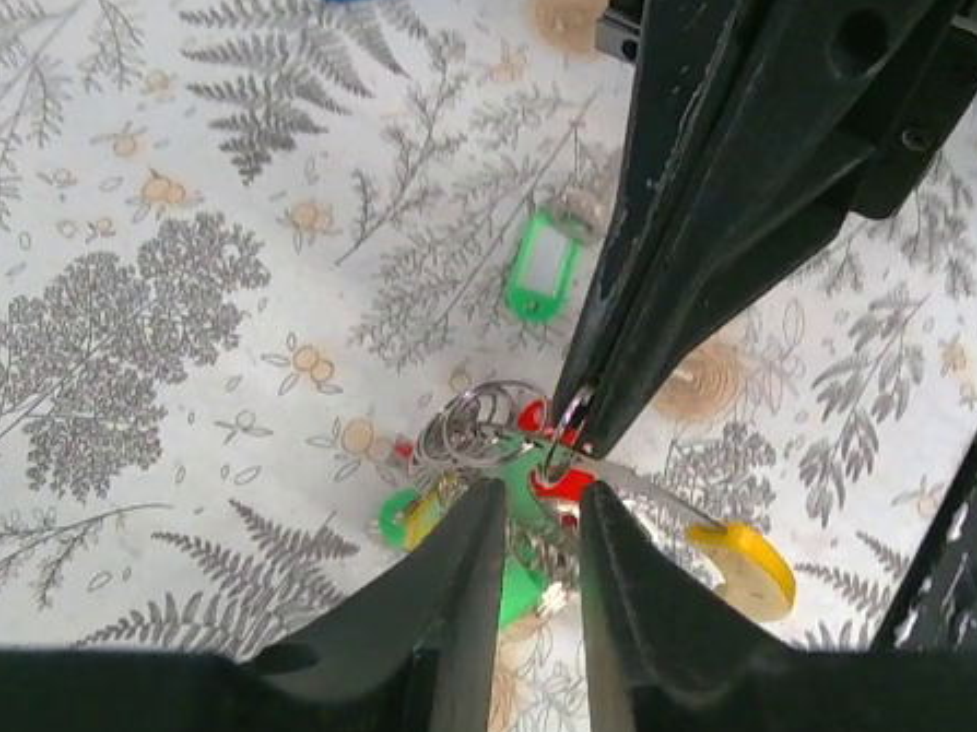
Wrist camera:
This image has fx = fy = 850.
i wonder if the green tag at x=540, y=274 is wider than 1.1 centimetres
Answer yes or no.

yes

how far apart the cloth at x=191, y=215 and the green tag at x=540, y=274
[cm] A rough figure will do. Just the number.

14

